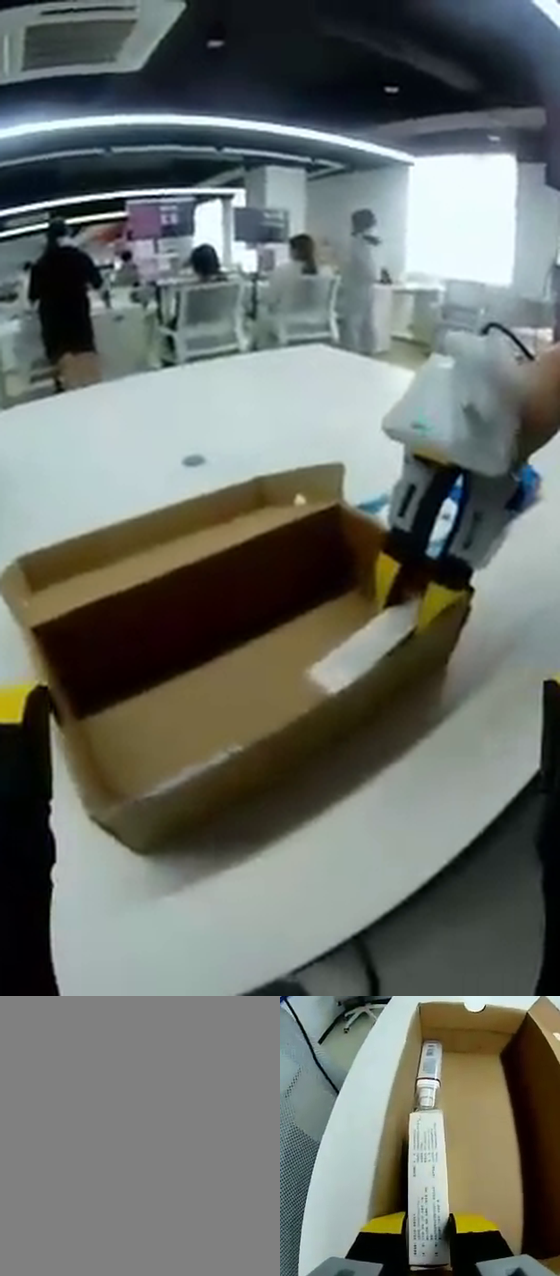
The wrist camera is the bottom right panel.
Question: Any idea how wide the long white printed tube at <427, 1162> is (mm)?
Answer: 27 millimetres.

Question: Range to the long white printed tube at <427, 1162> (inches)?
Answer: 5.2 inches.

